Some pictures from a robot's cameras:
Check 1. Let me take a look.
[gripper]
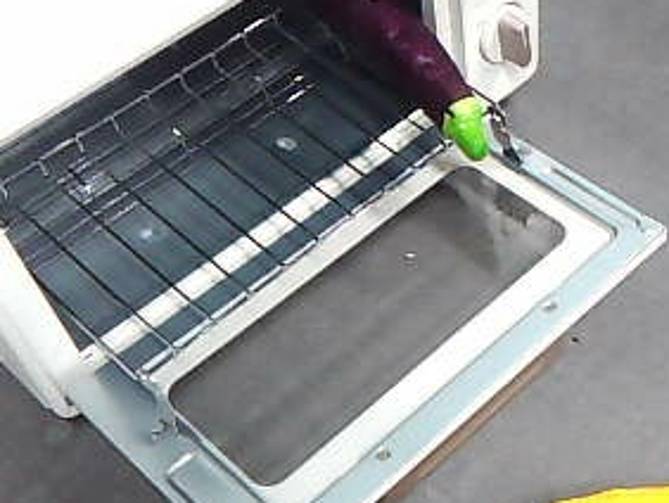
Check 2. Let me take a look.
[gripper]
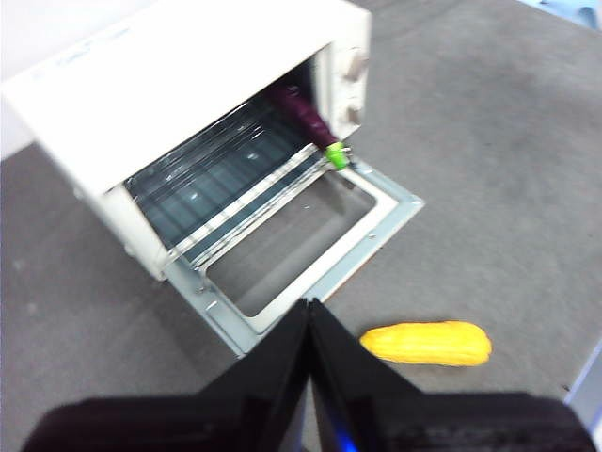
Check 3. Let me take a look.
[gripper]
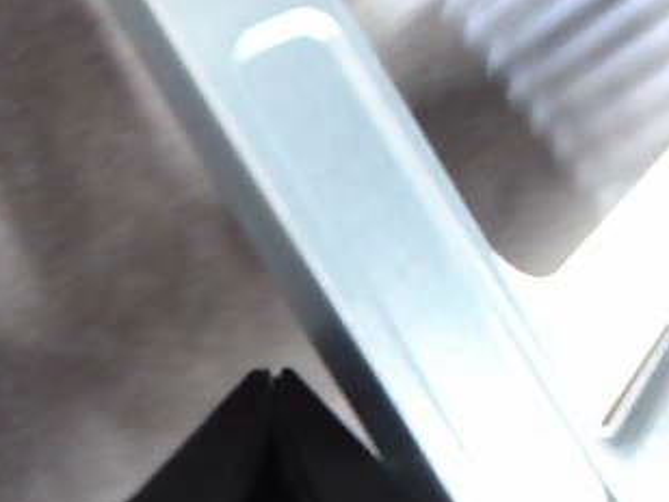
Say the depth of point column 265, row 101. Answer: The camera depth at point column 265, row 101 is 3.9 inches.
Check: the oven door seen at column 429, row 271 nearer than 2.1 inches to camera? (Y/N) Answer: N.
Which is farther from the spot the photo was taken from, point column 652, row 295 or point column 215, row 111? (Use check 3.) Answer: Between point column 652, row 295 and point column 215, row 111, the object deeper in the scene is point column 652, row 295.
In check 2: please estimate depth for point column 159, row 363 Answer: Measured from the camera, point column 159, row 363 is 19.1 inches away.
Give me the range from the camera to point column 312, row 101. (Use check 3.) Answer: Point column 312, row 101 lies at roughly 4.0 inches from the camera.
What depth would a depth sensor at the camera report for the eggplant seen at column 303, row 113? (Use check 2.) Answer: The eggplant seen at column 303, row 113 is at a depth of 20.5 inches.
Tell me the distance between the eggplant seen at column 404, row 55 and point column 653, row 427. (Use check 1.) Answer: The estimated distance from point column 653, row 427 to the eggplant seen at column 404, row 55 is 9.5 inches.
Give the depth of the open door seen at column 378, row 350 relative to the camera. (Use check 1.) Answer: The camera is separated from the open door seen at column 378, row 350 by 24.1 inches.
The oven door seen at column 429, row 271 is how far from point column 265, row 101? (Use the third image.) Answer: The estimated distance from the oven door seen at column 429, row 271 to point column 265, row 101 is 1.0 inches.
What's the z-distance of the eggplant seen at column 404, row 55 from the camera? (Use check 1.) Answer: The eggplant seen at column 404, row 55 lies at roughly 23.4 inches from the camera.
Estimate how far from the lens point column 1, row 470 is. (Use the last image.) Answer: Along the camera's viewing axis, point column 1, row 470 is 5.5 inches out.
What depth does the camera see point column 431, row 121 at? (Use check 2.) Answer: From the lens, point column 431, row 121 is about 26.3 inches away.
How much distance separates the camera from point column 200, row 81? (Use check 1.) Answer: Relative to the camera, point column 200, row 81 sits at a depth of 28.3 inches.
